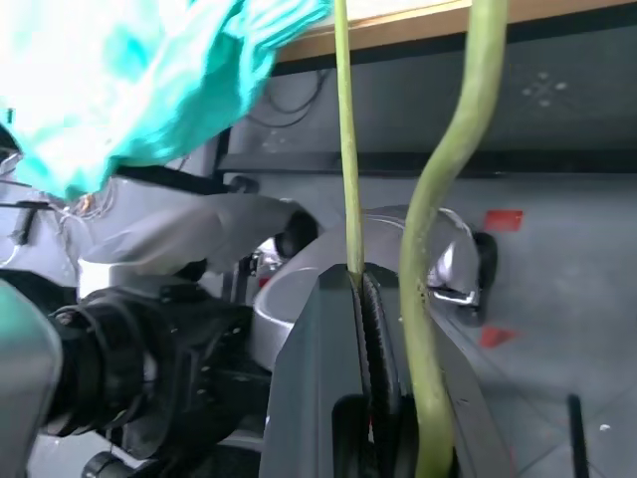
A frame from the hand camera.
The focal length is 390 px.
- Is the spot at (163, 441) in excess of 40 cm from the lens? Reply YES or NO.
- NO
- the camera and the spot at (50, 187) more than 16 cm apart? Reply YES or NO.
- YES
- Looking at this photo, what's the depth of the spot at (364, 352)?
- 6.7 cm
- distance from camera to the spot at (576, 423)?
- 67.9 cm
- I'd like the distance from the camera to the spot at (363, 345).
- 6.9 cm
